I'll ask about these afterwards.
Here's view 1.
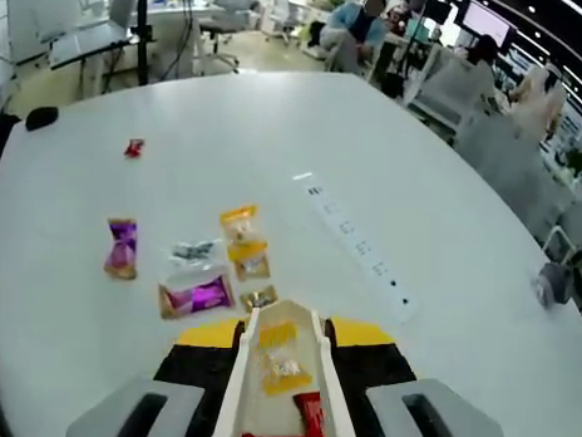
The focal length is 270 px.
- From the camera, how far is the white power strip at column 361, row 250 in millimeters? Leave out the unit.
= 392
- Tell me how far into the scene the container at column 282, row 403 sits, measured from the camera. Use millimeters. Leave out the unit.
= 232
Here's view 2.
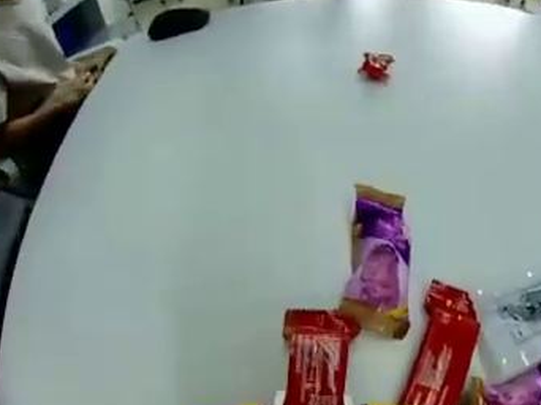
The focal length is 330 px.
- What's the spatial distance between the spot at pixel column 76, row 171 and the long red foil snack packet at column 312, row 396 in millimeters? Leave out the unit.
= 282
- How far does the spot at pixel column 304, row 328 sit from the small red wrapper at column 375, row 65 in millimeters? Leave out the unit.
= 245
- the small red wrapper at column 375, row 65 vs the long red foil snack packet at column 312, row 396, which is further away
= small red wrapper
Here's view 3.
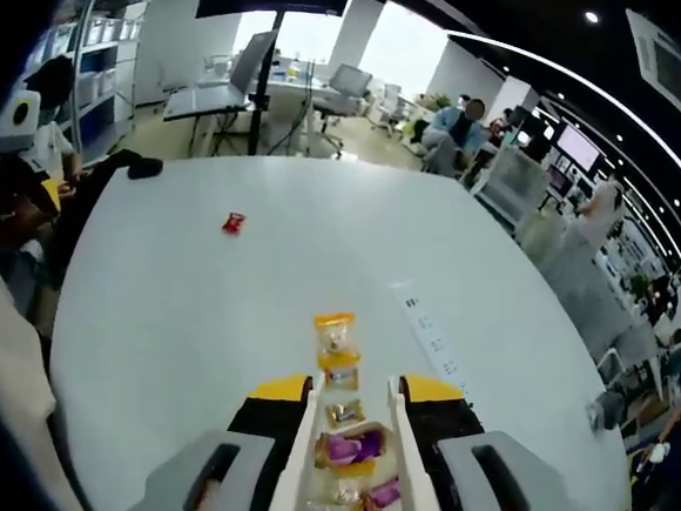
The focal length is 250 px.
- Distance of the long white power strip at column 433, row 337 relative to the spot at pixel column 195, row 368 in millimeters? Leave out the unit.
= 342
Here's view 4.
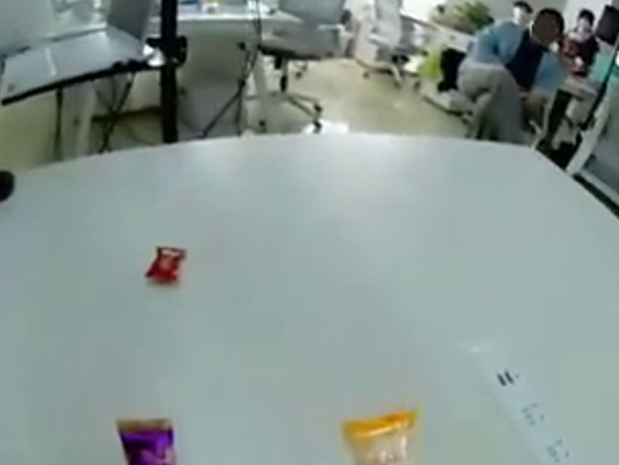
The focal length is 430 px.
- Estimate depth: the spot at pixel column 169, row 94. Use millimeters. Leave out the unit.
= 842
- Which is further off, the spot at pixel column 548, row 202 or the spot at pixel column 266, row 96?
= spot at pixel column 266, row 96
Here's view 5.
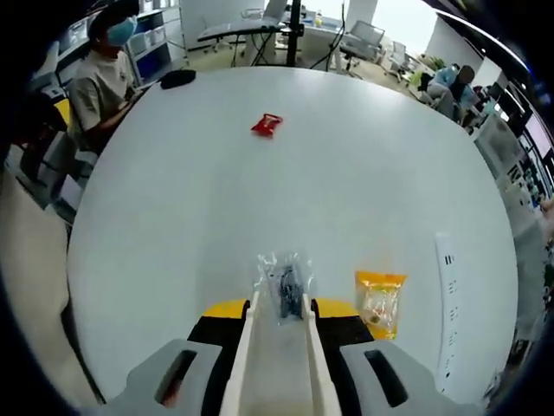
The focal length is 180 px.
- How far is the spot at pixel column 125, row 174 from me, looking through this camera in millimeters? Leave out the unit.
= 197
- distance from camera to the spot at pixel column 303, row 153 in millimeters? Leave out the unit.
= 226
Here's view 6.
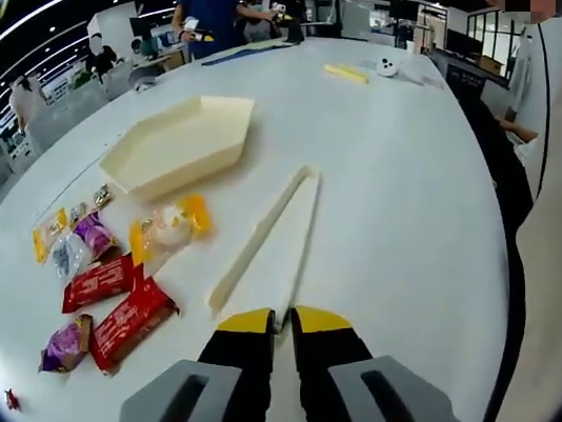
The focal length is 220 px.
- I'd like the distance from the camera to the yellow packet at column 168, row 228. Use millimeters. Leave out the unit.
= 150
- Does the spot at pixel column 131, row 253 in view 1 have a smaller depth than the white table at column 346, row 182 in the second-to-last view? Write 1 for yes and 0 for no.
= 0
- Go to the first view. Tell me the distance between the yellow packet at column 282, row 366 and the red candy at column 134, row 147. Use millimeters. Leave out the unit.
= 411
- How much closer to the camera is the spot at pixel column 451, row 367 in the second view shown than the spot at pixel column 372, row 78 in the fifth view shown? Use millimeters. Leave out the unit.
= 2047
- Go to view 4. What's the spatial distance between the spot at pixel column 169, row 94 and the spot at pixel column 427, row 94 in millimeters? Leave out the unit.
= 3479
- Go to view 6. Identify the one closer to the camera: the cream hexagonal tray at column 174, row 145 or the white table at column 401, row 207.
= white table
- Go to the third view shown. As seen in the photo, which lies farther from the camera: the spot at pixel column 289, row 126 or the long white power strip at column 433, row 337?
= spot at pixel column 289, row 126
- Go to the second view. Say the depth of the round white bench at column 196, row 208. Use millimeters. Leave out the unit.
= 223
